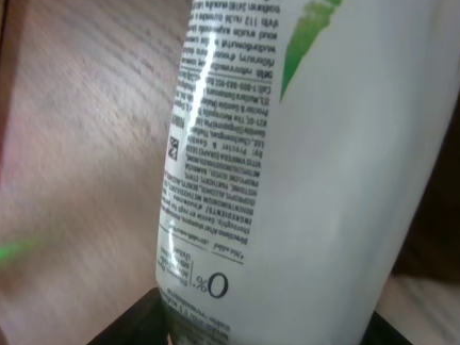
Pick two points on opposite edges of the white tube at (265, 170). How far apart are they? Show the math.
Actual size ≈ 5.2 cm
Edge pixels: (166, 157), (421, 192)
Size in the image = sqrt((421 - 166)^2 + (192 - 157)^2) = 257 px
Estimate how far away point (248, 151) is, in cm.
6.6
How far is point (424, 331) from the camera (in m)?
0.10
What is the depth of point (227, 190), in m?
0.07
